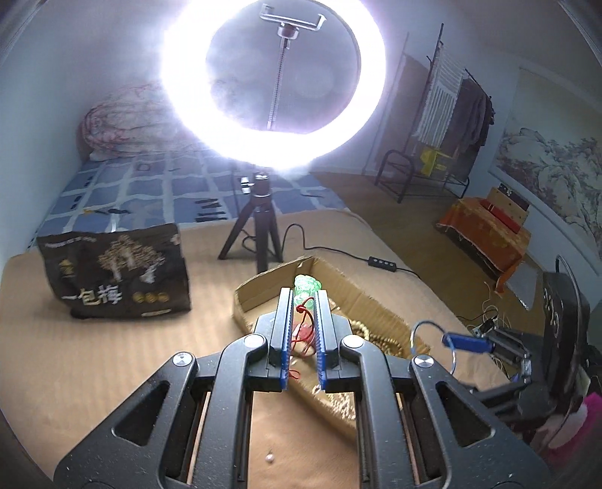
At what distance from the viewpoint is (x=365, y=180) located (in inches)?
79.43

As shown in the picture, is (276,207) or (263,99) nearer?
(263,99)

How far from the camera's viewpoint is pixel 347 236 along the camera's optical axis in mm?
575

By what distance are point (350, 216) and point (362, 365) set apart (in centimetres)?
62.4

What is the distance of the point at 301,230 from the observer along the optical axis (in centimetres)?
55.2

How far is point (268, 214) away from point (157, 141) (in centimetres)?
79.3

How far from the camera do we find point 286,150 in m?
0.275

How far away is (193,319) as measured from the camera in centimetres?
30.0

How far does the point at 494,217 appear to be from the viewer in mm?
1308

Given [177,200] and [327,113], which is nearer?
[327,113]

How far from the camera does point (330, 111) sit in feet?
0.841

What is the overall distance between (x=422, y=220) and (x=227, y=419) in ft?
6.091

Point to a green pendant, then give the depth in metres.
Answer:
(307, 285), 0.128 metres

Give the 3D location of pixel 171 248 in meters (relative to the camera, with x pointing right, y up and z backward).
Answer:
(-0.160, -0.014, -0.254)

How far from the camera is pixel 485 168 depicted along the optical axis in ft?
7.551

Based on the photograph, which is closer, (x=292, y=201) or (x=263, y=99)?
(x=263, y=99)

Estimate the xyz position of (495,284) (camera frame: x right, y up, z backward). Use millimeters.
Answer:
(1322, -322, -1150)

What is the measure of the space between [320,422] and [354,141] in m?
2.012
